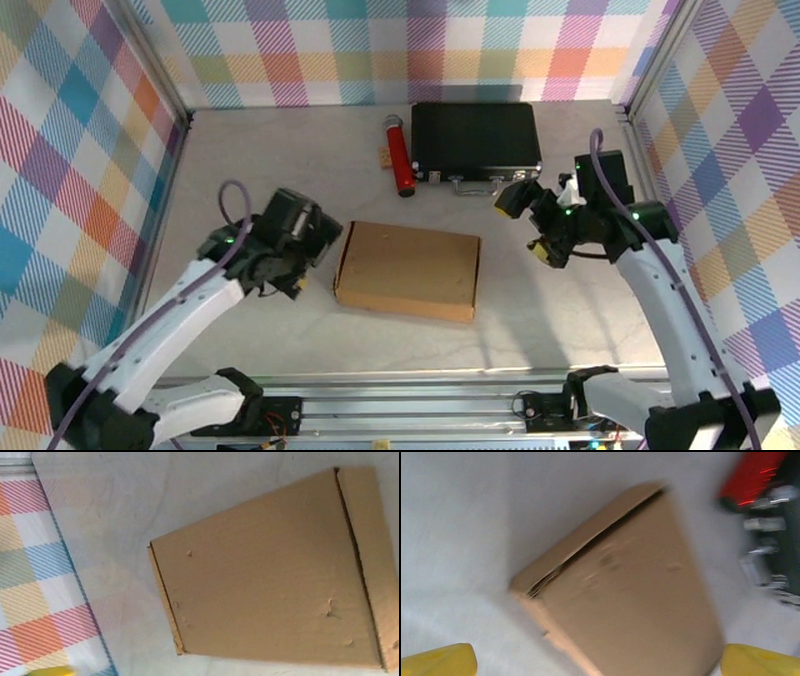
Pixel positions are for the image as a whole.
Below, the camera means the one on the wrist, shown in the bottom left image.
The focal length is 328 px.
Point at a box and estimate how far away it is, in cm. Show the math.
Position in the image: (277, 580)
Opposite edges: (258, 496), (296, 661)
Size in pixels = sqrt((296 - 258)^2 + (661 - 496)^2) = 169 px
True size: about 15.6 cm
Depth = focal length * true size / size in pixels = 328 * 15.6 / 169 = 30.3 cm
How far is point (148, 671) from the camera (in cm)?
65.8
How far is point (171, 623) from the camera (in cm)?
45.0
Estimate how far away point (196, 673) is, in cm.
53.5
